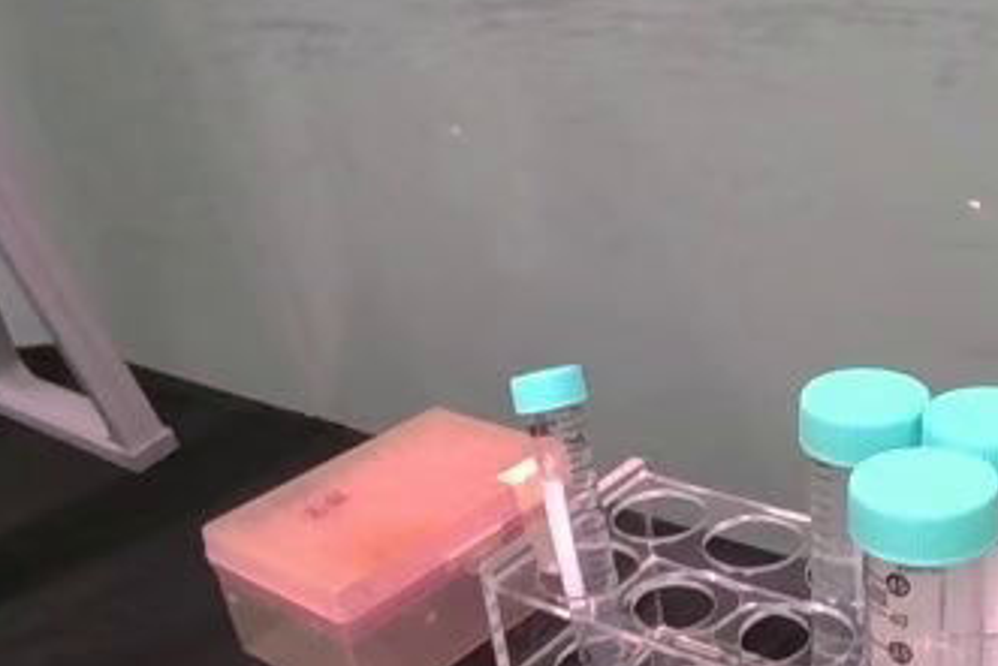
would the pink tip box be more than 4.6 cm across
Reply YES or NO.
Answer:
YES
Estimate depth: the pink tip box. Answer in centimetres. Just the number.
Answer:
39.4
